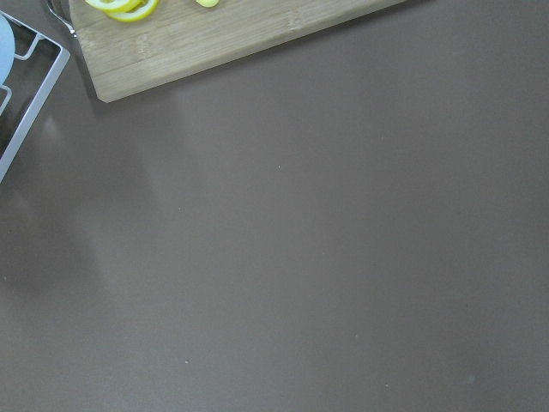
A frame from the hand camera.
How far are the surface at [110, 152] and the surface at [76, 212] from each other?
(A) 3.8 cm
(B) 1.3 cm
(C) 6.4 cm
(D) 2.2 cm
(C)
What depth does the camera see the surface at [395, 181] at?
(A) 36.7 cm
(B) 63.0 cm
(A)
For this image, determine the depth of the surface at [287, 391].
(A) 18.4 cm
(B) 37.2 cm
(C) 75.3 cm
(B)
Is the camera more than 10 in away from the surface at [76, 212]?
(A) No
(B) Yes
(B)
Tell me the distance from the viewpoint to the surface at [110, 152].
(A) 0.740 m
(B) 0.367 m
(B)
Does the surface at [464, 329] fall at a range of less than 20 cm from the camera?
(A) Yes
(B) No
(B)
